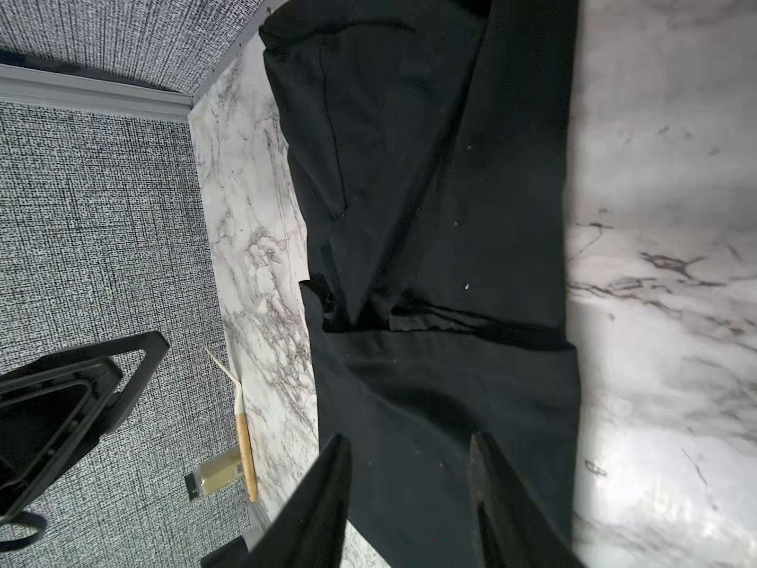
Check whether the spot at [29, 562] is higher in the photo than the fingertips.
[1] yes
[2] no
2

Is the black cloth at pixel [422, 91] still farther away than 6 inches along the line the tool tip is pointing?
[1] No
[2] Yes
1

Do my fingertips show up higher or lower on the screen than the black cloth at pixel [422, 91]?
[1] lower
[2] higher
1

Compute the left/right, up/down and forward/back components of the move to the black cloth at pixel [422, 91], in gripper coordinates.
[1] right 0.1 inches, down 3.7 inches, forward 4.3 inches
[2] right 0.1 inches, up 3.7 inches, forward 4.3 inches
2

